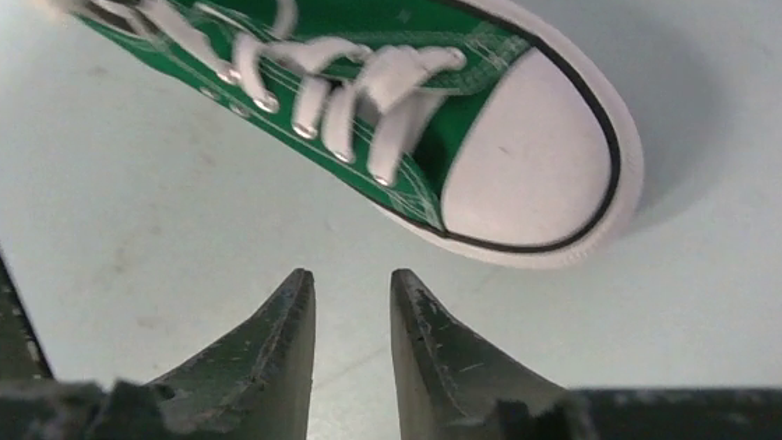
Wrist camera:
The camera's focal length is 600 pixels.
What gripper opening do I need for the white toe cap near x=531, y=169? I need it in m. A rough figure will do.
Looks like 0.05 metres.

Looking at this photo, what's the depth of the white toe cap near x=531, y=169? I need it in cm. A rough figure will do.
Depth: 20 centimetres.

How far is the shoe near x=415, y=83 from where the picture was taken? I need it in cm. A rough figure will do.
Approximately 21 centimetres.

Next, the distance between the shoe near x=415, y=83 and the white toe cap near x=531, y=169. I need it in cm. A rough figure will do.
About 5 centimetres apart.

